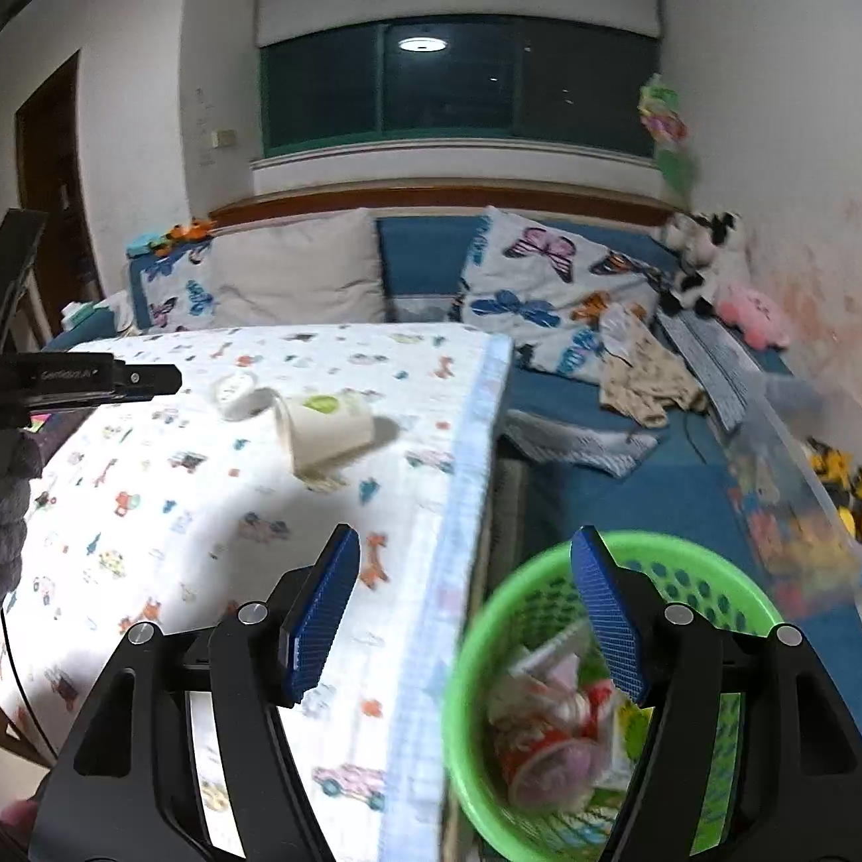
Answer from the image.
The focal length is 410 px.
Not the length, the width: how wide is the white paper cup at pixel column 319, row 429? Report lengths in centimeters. ~6.1 centimeters.
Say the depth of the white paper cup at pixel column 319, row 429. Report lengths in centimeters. ~34.3 centimeters.
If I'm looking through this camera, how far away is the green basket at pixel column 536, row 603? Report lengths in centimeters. ~29.2 centimeters.
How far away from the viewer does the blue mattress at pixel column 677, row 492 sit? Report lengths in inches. ~29.0 inches.
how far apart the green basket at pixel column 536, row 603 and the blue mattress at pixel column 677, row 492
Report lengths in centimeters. ~57.9 centimeters.
